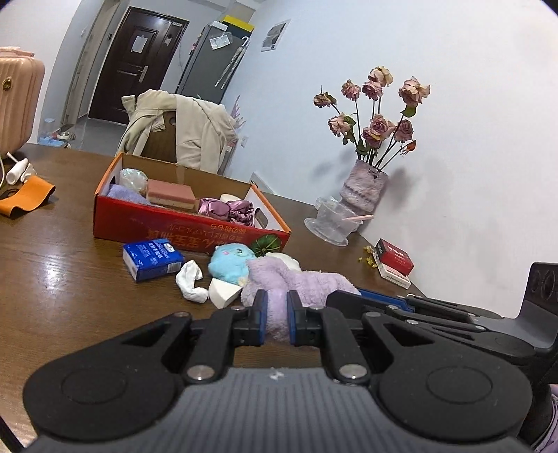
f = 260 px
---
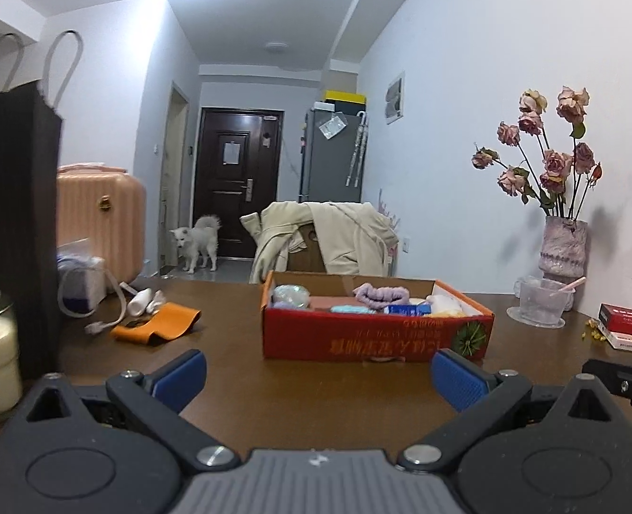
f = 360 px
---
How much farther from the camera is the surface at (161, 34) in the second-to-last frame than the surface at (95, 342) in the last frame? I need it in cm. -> 265.7 cm
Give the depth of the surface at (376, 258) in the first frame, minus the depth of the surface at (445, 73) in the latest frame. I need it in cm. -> -85.2 cm
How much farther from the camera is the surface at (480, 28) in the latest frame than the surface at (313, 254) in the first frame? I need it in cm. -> 60.5 cm
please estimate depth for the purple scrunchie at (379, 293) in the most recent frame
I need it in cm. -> 60.9 cm
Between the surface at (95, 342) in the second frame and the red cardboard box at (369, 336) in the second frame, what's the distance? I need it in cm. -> 37.3 cm
